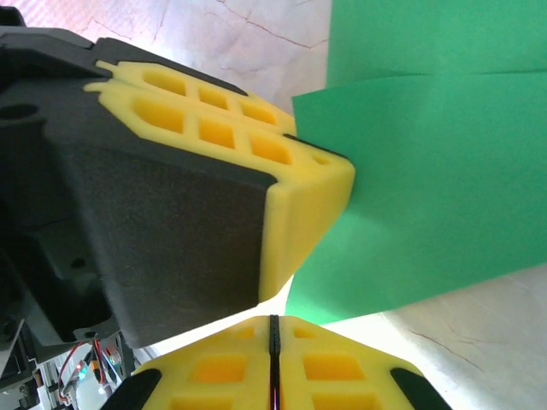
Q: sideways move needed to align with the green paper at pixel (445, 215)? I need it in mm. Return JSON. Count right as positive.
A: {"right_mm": 40}
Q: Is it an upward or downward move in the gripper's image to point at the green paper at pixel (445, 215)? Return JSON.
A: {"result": "up"}
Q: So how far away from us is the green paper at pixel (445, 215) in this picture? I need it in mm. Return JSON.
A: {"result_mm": 78}
